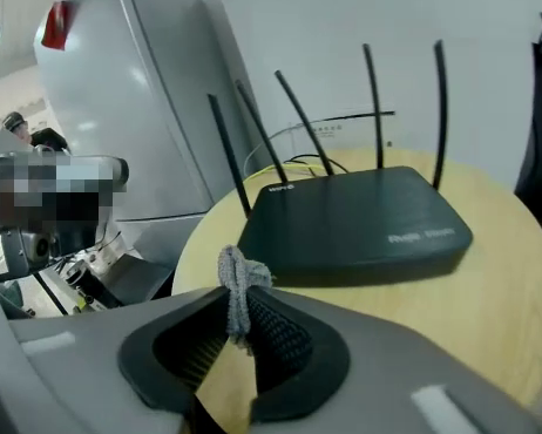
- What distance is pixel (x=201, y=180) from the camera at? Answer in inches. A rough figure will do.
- About 16 in from the camera.
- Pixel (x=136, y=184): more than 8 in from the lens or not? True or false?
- True
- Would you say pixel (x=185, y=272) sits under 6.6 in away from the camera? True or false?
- False
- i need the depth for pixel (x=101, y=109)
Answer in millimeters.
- I'd say 275 mm.
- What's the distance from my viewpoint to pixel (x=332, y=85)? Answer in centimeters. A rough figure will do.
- 40 cm from the camera.
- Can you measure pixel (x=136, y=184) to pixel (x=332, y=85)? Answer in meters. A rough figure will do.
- Around 0.62 m, point to point.
